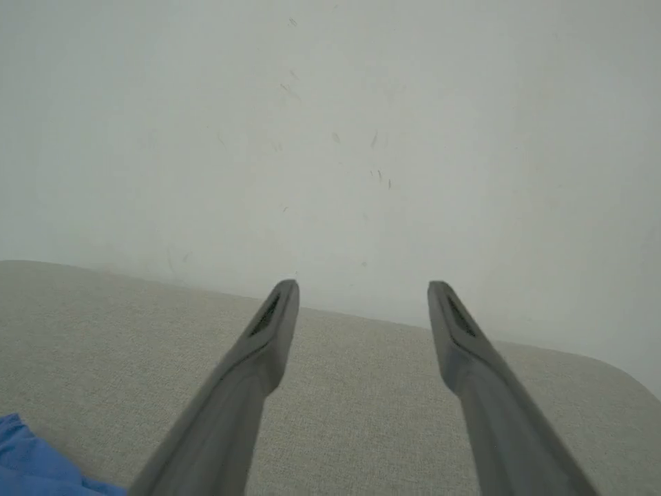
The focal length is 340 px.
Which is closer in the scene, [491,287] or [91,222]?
[491,287]

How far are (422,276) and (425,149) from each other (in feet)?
0.74

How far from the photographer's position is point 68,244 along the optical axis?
78.3 cm

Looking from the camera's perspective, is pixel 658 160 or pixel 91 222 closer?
pixel 658 160

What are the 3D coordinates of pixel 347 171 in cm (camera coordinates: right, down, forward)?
(3.1, -13.5, 61.1)

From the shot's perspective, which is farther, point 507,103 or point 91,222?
point 91,222

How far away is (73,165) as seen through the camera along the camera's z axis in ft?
2.40

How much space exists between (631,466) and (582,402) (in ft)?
0.30

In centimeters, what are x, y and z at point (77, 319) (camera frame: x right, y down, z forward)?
(-30.3, 8.6, 43.0)

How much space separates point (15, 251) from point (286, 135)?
27.31 inches

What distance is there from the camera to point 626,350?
1.853 ft

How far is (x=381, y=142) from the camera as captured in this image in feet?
1.92

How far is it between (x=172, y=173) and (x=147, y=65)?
186 mm

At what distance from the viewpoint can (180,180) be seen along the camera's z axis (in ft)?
2.26

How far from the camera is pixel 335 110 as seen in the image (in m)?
0.59

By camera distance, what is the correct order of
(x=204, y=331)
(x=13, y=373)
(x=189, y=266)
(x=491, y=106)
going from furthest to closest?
1. (x=189, y=266)
2. (x=491, y=106)
3. (x=204, y=331)
4. (x=13, y=373)

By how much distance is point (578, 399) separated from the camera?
363mm

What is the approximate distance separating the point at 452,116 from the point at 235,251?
1.533 feet

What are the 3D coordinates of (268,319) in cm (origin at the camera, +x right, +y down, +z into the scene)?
(-1.6, 1.9, 9.2)

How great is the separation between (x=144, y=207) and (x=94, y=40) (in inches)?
11.87

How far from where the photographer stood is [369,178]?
1.980 ft

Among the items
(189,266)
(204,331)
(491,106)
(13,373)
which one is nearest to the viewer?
(13,373)

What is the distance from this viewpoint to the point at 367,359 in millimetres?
392
